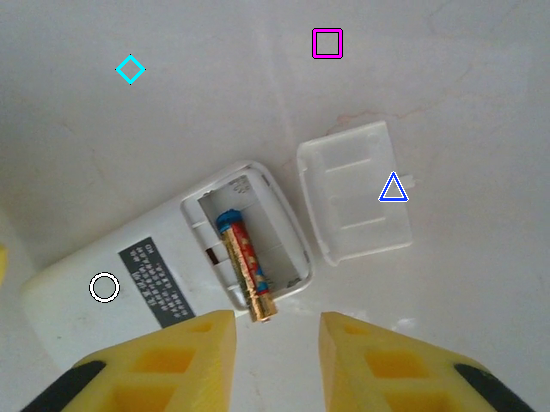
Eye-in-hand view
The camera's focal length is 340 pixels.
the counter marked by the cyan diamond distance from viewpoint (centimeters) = 13.7
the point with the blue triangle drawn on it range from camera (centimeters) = 12.7
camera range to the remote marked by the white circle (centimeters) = 14.1
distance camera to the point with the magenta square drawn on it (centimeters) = 12.1
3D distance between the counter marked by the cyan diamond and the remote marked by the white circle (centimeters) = 9.1
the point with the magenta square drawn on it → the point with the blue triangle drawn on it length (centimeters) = 5.8
